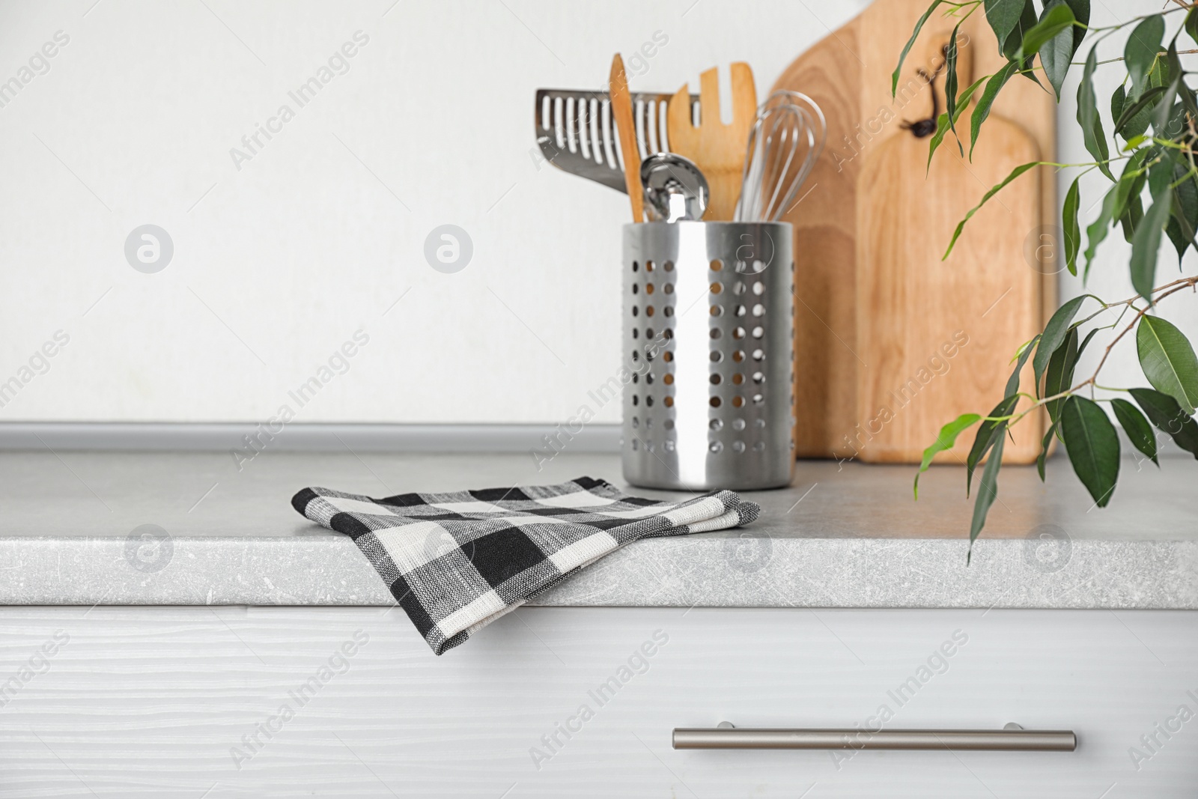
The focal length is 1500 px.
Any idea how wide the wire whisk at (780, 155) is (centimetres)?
5.2cm
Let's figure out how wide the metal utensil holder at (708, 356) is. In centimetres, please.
10.7cm
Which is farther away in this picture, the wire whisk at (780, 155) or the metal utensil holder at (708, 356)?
the wire whisk
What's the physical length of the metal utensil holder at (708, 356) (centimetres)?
17.0cm
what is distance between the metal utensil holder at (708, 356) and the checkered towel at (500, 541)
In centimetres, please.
23.5cm
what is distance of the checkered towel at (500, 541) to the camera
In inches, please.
30.9in
